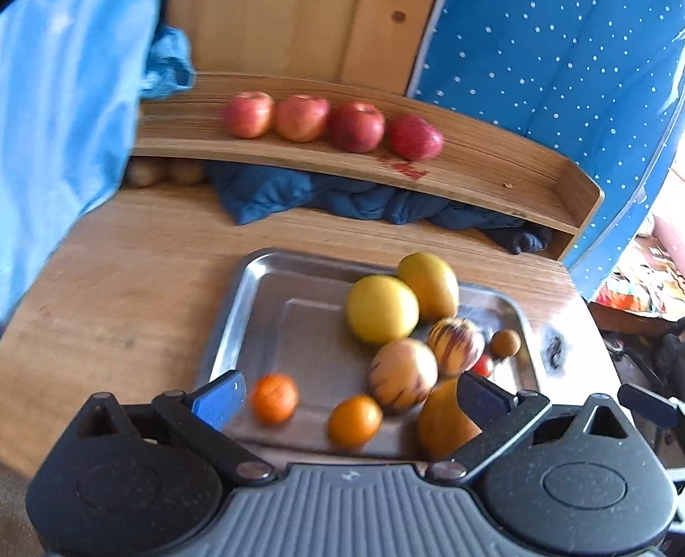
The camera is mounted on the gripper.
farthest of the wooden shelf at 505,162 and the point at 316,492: the wooden shelf at 505,162
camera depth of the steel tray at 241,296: 276 millimeters
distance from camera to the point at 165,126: 364 millimeters
